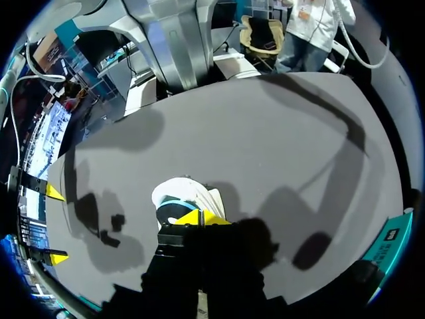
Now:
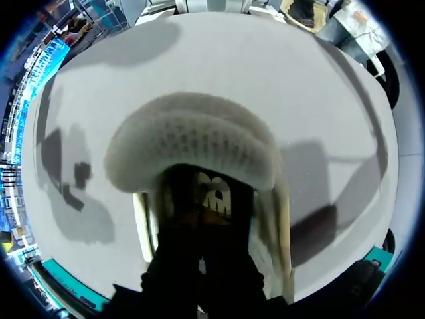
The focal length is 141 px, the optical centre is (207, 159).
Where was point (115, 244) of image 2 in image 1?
[145, 265]
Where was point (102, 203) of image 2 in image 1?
[135, 238]
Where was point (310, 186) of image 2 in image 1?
[267, 200]
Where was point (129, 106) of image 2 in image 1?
[144, 177]
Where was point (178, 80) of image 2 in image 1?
[169, 157]
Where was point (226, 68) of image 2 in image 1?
[195, 143]
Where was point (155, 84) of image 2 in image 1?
[156, 162]
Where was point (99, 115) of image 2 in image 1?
[124, 184]
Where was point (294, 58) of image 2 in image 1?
[240, 113]
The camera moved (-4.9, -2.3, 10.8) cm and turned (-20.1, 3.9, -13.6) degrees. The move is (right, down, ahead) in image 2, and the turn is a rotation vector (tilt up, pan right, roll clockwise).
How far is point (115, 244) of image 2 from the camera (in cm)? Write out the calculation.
Same point in image 1: (145, 265)
Lens distortion: too large to triangulate
Estimated depth ~ 14.0 cm
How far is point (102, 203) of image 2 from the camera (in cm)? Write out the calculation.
Same point in image 1: (135, 238)
Lens distortion: too large to triangulate
Estimated depth ~ 14.3 cm
